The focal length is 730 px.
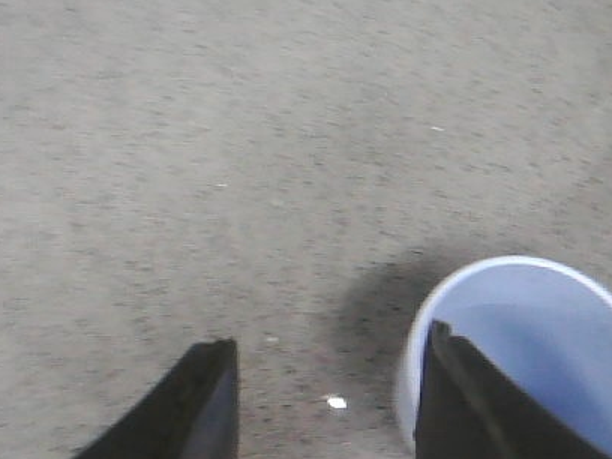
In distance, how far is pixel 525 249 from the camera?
0.355 meters

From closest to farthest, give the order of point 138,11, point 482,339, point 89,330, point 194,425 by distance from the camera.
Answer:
1. point 194,425
2. point 482,339
3. point 89,330
4. point 138,11

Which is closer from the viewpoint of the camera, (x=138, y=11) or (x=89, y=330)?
(x=89, y=330)

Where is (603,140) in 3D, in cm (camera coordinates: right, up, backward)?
(15.4, 4.6, -37.8)

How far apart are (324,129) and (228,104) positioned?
0.166ft

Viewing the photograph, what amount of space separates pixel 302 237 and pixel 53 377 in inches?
4.98

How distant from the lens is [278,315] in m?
0.340

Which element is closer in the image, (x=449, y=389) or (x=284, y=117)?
(x=449, y=389)

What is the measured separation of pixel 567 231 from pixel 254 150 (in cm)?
16.0

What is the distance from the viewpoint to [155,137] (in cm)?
36.8

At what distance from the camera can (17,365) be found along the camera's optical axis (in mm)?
328

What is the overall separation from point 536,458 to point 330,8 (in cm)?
35.0

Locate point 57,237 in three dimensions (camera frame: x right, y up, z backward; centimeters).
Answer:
(-11.6, -0.4, -34.8)

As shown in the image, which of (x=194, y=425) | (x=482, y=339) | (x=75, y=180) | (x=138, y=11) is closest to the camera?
(x=194, y=425)

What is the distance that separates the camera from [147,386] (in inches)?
12.89

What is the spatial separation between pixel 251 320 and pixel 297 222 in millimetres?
52

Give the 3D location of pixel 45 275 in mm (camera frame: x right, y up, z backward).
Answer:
(-119, -21, -342)

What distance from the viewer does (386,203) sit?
36.1cm

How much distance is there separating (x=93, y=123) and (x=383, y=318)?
17.2 cm

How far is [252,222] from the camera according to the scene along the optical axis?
0.355 metres

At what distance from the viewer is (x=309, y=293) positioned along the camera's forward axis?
34.4cm

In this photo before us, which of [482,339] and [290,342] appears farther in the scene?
[290,342]

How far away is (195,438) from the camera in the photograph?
9.0 centimetres
